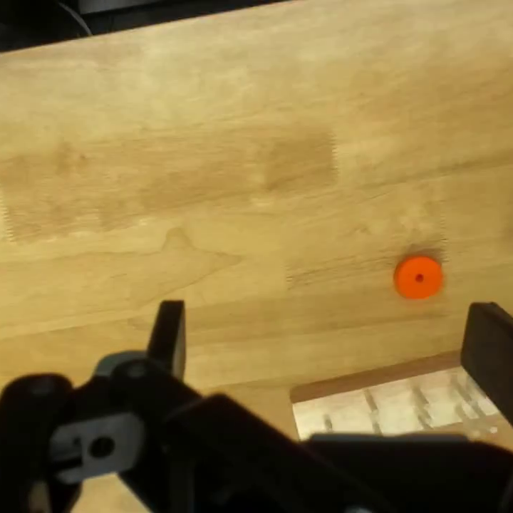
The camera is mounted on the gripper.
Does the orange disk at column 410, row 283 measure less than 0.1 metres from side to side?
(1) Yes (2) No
(1)
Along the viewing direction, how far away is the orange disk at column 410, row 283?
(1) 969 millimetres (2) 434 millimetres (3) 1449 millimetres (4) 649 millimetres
(2)
